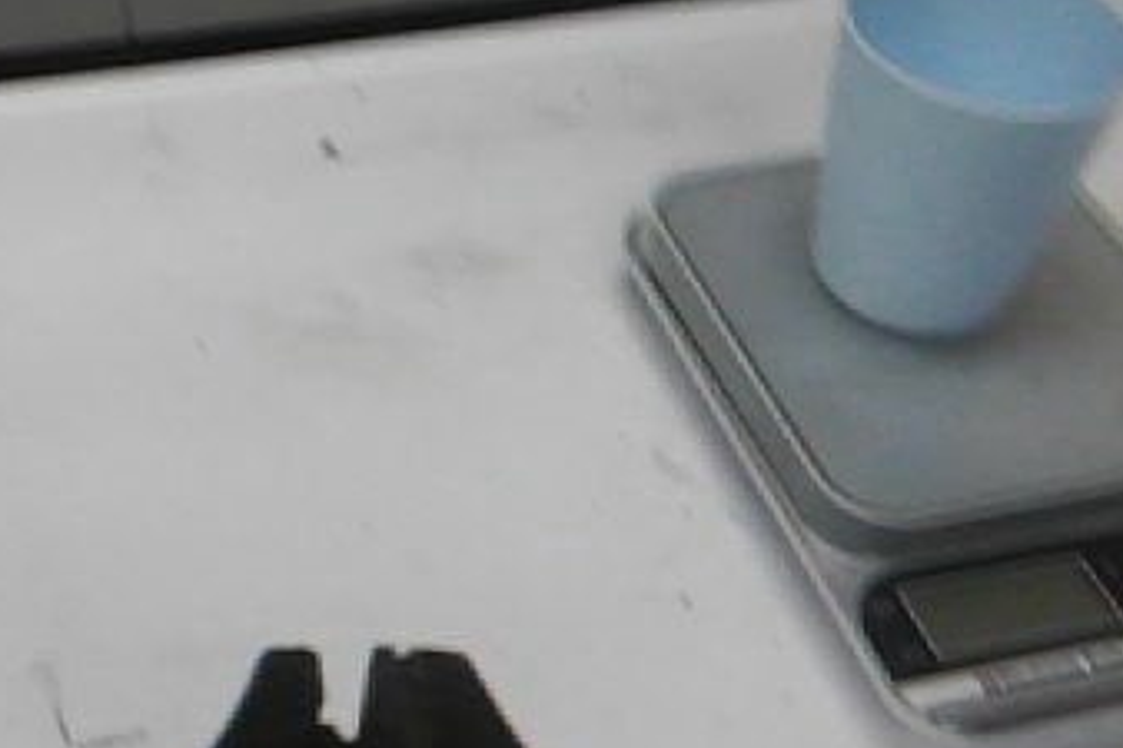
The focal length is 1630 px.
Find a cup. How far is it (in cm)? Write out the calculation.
Location: (1038, 71)
Edge pixels: (828, 118), (1080, 162)
Size in pixels = √((1080 - 828)² + (162 - 118)²) = 256 px
Actual size ≈ 6.4 cm
Distance = focal length · actual size / size in pixels = 1630 · 6.4 / 256 = 40.8 cm
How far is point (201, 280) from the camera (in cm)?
52.3
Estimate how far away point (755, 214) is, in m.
0.50
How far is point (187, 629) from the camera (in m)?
0.42
